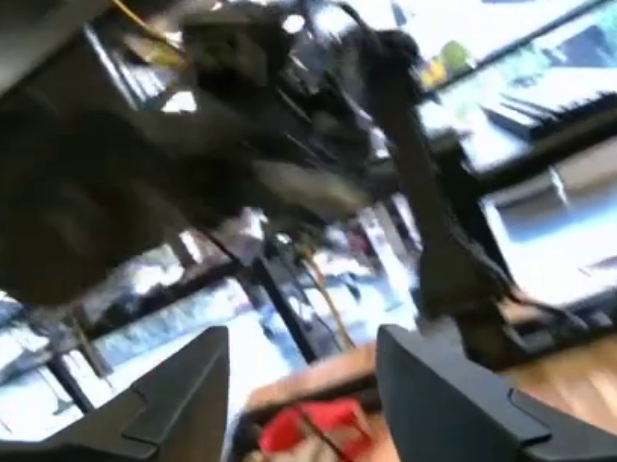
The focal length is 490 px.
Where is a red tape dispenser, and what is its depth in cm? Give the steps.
Position in the image: (297, 450)
Opposite edges: (270, 459), (365, 416)
Apparent size = √((365 - 270)² + (459 - 416)²) = 104 px
Actual size ≈ 12.2 cm
Depth = focal length × actual size / apparent size = 490 × 12.2 / 104 = 57.5 cm
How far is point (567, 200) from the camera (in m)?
2.636
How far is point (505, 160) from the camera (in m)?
0.860
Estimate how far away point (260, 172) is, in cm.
23.3
